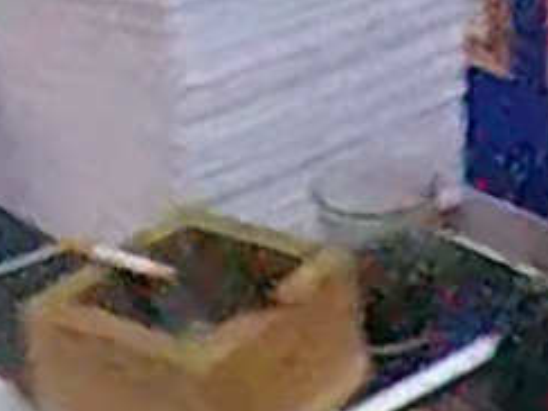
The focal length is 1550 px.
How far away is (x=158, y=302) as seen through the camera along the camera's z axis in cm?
78.9

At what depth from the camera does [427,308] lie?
0.774 meters

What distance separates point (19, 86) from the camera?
1.043 m

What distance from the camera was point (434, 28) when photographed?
93.0 centimetres

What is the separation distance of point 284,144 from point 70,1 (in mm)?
203

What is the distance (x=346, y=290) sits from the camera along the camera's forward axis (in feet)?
2.576

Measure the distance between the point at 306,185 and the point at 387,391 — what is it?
0.202m

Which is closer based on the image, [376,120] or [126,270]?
[126,270]

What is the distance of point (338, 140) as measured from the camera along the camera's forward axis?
933 mm

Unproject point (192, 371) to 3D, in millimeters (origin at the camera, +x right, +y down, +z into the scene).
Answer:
(-40, 82, 778)

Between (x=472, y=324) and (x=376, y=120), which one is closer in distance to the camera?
(x=472, y=324)

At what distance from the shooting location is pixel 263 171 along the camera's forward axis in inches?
36.43

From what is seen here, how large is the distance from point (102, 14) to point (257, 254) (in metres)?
0.305

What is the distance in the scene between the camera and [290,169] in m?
0.930

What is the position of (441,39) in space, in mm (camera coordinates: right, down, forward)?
(101, -101, 934)

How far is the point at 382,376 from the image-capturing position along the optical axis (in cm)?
77.1

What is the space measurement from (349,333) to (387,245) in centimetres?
4.9

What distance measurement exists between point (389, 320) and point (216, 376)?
0.090 metres

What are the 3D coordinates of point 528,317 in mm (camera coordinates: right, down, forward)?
(125, 56, 758)

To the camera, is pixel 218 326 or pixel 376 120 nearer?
pixel 218 326

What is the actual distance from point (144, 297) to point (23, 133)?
30.6 centimetres
